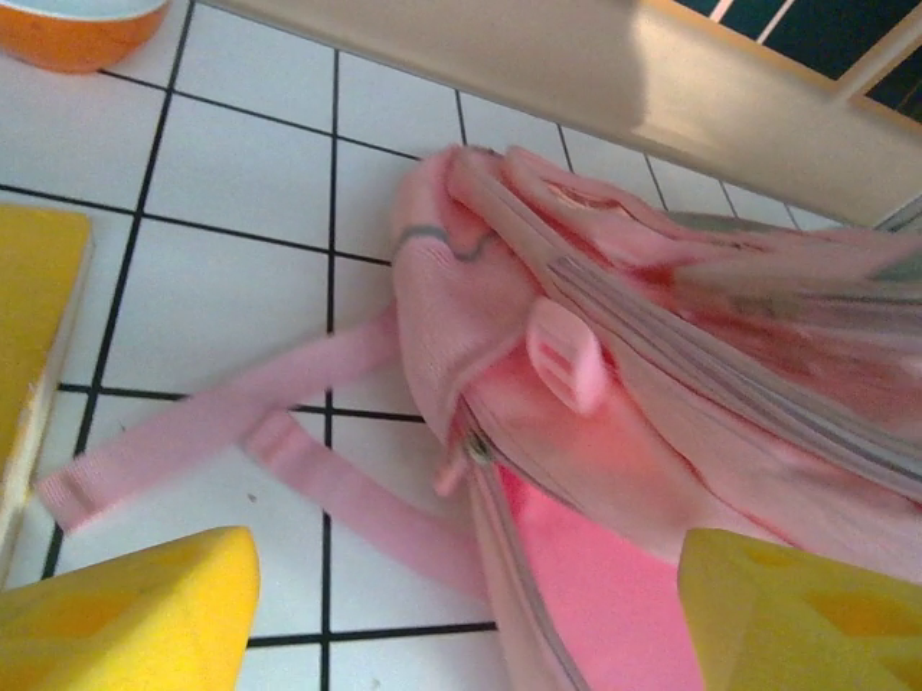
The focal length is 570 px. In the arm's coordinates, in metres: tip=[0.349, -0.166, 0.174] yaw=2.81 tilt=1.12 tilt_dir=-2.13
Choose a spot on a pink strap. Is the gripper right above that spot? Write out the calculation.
Pink strap: at (216, 432)
Spot straight below the gripper: (278, 660)
Offset right in the picture ≈ -0.043 m
Offset up in the picture ≈ 0.088 m
Picture right, in the arm's axes = (cos(yaw), sin(yaw)) = (cos(2.81), sin(2.81)) = (-0.946, 0.326)
Picture up, in the arm's axes = (-sin(yaw), cos(yaw)) = (-0.326, -0.946)
Move = offset right × picture right + offset up × picture up = -0.043 × (-0.946, 0.326) + 0.088 × (-0.326, -0.946) = (0.012, -0.097) m
New position = tip + move = (0.349, -0.166) + (0.012, -0.097) = (0.361, -0.263) m
Length of the move = √(0.012² + (-0.097)²) = 0.098 m
Lined up (within 0.02 m)? 0.098 ≥ 0.02, so no
